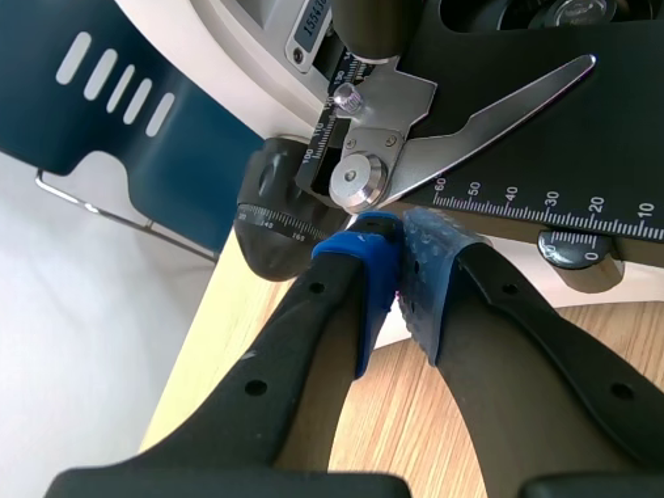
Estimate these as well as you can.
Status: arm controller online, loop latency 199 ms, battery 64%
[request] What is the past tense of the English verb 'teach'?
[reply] Taught
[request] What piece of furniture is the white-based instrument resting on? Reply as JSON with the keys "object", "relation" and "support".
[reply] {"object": "white-based instrument", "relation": "on", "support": "wooden table"}
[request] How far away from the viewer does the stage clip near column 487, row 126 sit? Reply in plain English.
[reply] From the lens, the stage clip near column 487, row 126 is about 5.2 inches away.
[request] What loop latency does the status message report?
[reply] 199 ms
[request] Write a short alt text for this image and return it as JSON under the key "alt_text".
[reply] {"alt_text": "Robot gripper fingers close to the metal clip on a microscope's black stage, with a blue chair in the background"}
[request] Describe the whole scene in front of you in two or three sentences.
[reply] My two dark gripper fingers, one with a blue tip and one with a translucent bluish tip, reach in over a light wooden surface towards what looks like a microscope with a black stage, printed scales and a metal clip. Dark knobs sit by the stage on a white base. To the left there is a dark blue chair back with slots, above a pale floor.
